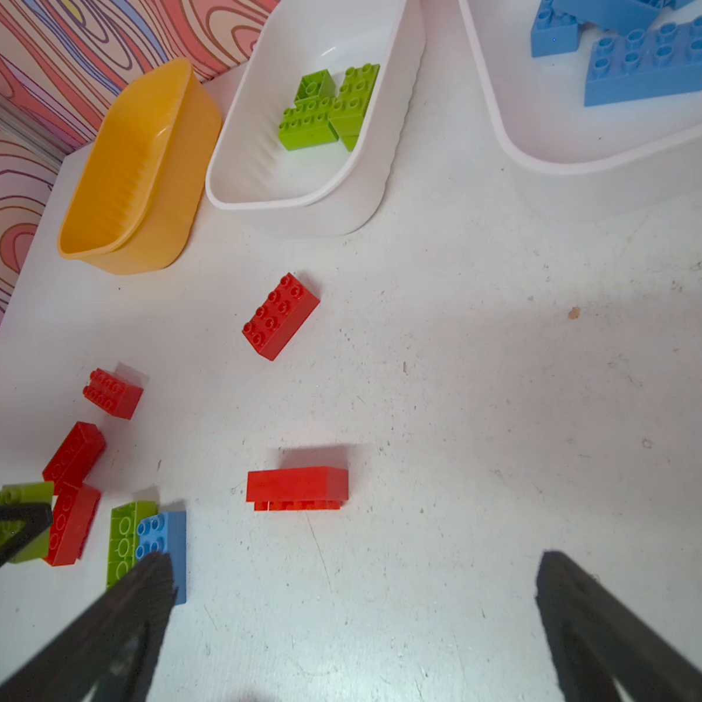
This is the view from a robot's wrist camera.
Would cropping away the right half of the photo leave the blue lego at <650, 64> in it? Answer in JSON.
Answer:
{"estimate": "no"}
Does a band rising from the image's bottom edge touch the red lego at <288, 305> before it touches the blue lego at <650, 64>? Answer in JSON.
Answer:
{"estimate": "yes"}
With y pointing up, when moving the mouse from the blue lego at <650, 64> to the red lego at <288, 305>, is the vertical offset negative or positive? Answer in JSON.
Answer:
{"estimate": "negative"}
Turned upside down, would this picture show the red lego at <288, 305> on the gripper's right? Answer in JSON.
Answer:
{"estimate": "yes"}
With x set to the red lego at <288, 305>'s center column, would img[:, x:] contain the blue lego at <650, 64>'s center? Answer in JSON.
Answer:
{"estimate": "yes"}
